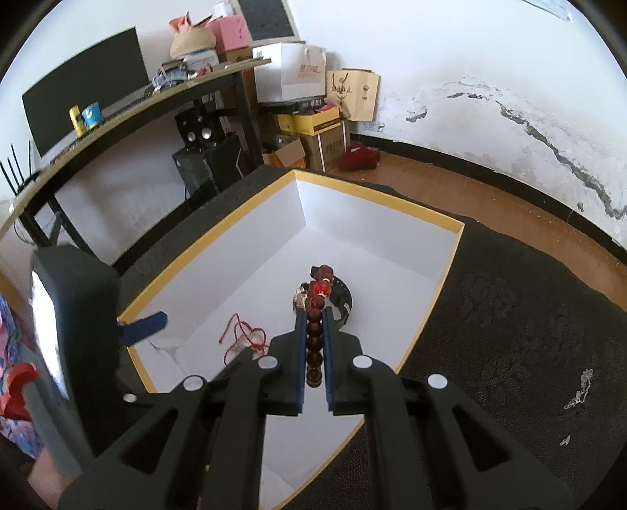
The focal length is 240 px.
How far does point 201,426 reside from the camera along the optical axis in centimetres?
4.8

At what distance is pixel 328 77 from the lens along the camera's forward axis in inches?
49.27

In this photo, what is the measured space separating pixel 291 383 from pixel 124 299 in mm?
475

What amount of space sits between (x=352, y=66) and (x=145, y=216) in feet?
5.221

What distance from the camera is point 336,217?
346 millimetres

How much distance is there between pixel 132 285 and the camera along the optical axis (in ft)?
1.259

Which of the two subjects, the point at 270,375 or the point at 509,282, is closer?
the point at 270,375

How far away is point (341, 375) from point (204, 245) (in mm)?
249

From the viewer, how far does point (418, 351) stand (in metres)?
0.246

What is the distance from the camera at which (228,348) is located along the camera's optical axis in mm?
279

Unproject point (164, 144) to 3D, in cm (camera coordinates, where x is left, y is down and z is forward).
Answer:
(80.5, -59.8, 99.5)

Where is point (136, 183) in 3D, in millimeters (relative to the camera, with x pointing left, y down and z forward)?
(953, -393, 973)

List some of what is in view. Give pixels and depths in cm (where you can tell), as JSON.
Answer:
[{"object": "dark red bead bracelet", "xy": [316, 314]}, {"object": "watch", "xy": [341, 298], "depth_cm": 27.9}, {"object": "desk", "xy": [145, 107], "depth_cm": 46.9}]

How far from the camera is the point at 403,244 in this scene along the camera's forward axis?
0.292 meters

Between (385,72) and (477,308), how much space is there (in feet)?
4.933

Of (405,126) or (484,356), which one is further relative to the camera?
(405,126)

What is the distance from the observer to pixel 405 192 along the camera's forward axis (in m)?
1.218
